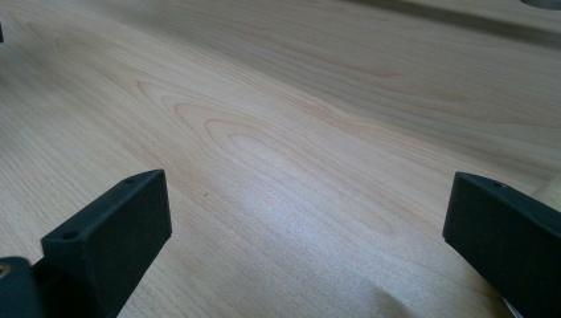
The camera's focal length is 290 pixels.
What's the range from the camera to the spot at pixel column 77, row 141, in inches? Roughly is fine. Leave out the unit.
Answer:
5
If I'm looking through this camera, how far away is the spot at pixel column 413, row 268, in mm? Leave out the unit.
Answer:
94
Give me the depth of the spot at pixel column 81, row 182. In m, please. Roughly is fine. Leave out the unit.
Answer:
0.11
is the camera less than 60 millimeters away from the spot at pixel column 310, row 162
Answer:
no
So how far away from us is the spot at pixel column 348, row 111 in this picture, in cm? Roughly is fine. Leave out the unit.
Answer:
15
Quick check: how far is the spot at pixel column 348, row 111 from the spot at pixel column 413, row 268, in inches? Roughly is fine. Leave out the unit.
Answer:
3
